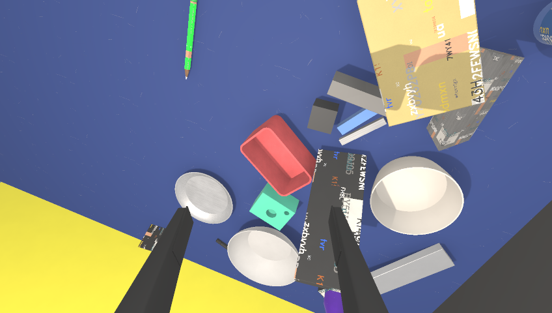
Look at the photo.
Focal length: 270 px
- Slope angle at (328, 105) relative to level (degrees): 89
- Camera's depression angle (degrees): 57
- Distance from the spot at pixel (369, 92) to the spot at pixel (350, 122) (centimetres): 7
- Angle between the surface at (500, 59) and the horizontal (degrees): 51
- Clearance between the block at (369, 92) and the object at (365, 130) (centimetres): 2
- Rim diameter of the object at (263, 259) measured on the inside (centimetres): 17
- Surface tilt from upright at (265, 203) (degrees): 90
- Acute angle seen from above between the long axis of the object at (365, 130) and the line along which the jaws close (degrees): 36
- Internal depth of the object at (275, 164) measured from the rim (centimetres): 5
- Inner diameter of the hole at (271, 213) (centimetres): 2
